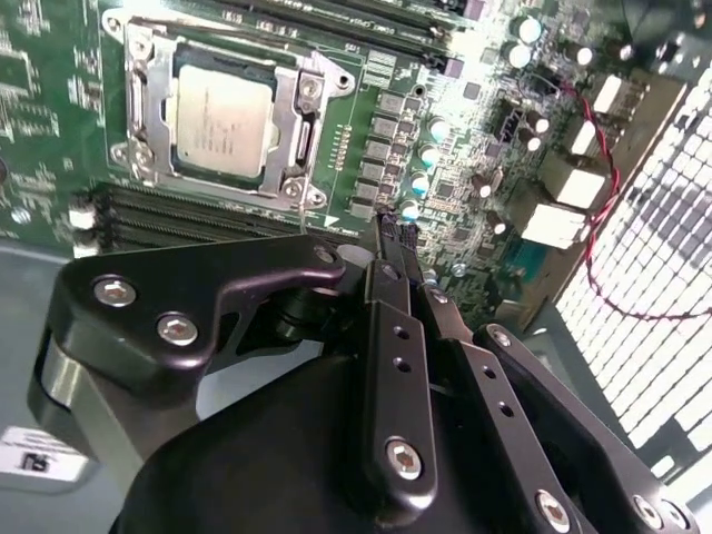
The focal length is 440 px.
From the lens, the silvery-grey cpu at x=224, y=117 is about 187 mm away.
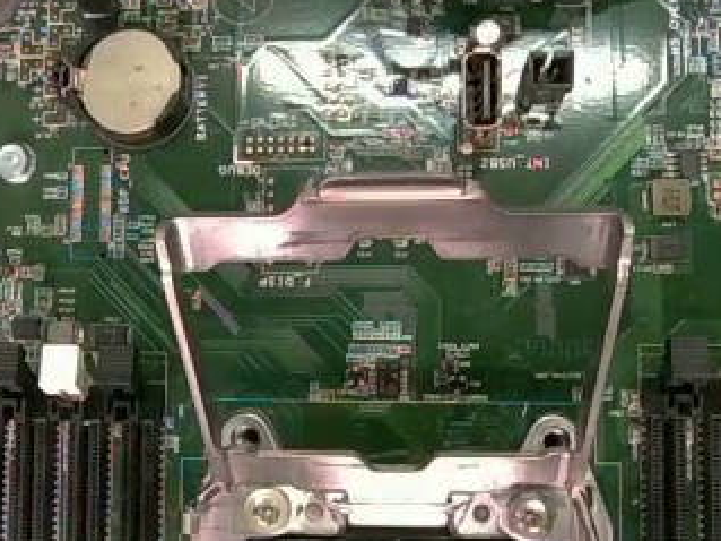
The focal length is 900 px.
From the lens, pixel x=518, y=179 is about 167 mm away.
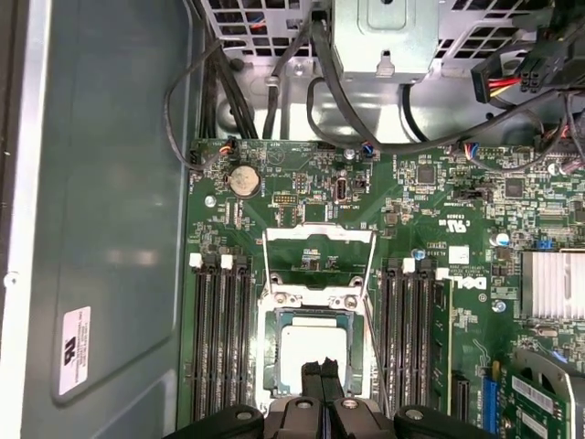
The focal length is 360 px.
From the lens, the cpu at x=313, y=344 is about 233 mm away.
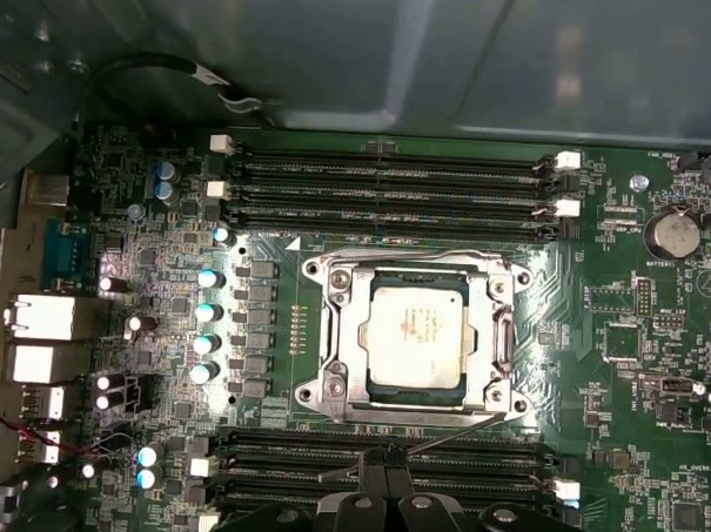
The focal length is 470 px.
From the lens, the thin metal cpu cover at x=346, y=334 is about 200 mm away.
